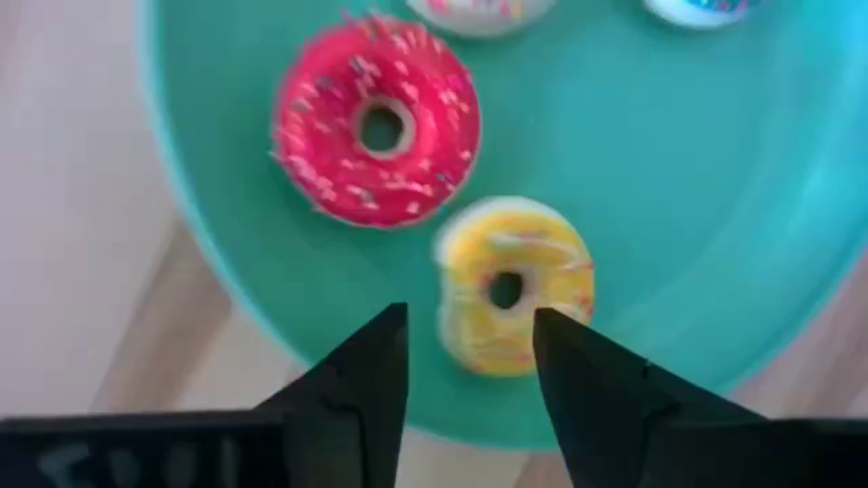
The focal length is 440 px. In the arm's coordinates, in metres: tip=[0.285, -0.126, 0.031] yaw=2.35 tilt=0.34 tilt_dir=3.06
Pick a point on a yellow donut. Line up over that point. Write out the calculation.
Yellow donut: pixel (467, 271)
Going straight down, the gripper lands at: (458, 307)
Error right in the picture ≈ 0.002 m
Error up in the picture ≈ 0.011 m
Picture right, in the arm's axes = (cos(yaw), sin(yaw)) = (cos(2.35), sin(2.35)) = (-0.703, 0.711)
Picture up, in the arm's axes = (-sin(yaw), cos(yaw)) = (-0.711, -0.703)
Move = error right · picture right + error up · picture up = 0.002 · (-0.703, 0.711) + 0.011 · (-0.711, -0.703) = (-0.009, -0.006) m
New position = tip + move = (0.285, -0.126) + (-0.009, -0.006) = (0.276, -0.132) m
Length of the move = √((-0.009)² + (-0.006)²) = 0.011 m
Lined up to begin with (within 0.02 m)? 0.011 < 0.02, so yes
